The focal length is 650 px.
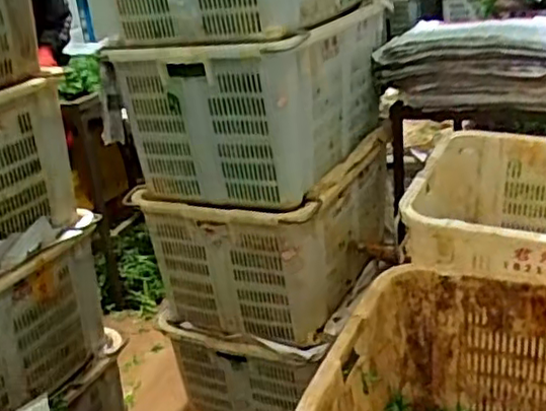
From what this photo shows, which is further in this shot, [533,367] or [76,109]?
[76,109]

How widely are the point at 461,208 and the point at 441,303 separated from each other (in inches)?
20.46

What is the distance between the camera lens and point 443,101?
1.67 m

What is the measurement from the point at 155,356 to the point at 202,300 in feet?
2.27

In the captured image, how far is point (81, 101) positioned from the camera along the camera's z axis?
2300 millimetres

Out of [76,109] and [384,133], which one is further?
[76,109]

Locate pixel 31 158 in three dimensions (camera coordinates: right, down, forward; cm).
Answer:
(-49.9, -9.6, 134.0)

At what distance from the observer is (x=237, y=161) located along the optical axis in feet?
4.59

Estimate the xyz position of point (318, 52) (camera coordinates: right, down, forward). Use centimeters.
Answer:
(9.8, -33.0, 140.6)

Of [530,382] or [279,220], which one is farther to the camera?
[279,220]

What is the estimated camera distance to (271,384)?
5.273ft

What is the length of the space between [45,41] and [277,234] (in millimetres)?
1661

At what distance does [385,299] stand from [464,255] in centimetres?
17.3

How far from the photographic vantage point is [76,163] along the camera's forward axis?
8.988 feet

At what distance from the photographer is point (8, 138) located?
50.58 inches

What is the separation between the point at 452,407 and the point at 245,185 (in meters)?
0.61

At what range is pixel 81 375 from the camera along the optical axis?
5.053 feet

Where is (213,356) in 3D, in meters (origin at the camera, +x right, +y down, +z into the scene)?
(-0.151, 0.380, 1.642)

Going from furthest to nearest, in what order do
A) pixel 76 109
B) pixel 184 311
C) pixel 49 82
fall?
pixel 76 109 → pixel 184 311 → pixel 49 82

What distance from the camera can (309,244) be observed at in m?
1.50

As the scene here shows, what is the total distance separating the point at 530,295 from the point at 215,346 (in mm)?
824

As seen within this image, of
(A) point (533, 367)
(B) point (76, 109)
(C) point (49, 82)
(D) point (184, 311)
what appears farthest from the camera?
(B) point (76, 109)

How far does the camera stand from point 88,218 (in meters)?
1.50
